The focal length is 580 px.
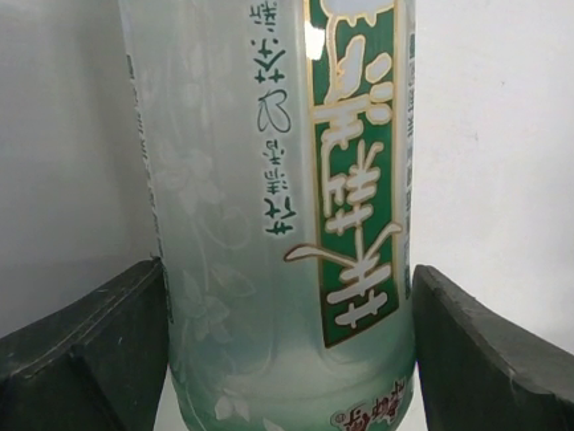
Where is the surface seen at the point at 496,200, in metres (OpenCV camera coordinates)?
(0.093, -0.006, 0.250)

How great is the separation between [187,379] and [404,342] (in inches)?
1.96

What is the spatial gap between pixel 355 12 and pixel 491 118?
0.153 m

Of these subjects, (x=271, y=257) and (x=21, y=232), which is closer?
(x=271, y=257)

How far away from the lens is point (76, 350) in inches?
3.53

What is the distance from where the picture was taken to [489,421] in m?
0.081

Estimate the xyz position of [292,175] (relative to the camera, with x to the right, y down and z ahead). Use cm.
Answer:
(0.1, -0.7, 10.2)

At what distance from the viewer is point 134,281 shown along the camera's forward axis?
12.5 centimetres

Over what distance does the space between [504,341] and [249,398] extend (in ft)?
0.181

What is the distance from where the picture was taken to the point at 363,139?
0.106 meters

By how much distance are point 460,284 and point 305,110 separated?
17.7cm

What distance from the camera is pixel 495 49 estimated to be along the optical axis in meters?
0.222

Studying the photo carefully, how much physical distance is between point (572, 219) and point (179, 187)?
253 mm

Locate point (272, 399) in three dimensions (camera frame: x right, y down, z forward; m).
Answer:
(-0.003, 0.038, 0.120)

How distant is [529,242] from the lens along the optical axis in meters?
0.277

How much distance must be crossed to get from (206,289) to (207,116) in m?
0.036

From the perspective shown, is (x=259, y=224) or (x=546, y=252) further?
(x=546, y=252)

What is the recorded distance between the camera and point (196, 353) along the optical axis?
4.89 inches

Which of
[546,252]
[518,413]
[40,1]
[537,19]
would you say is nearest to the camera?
[518,413]

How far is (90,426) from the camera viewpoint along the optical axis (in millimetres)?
95

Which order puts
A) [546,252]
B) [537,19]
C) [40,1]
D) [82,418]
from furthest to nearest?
[546,252], [537,19], [40,1], [82,418]

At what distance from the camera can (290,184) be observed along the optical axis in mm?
103
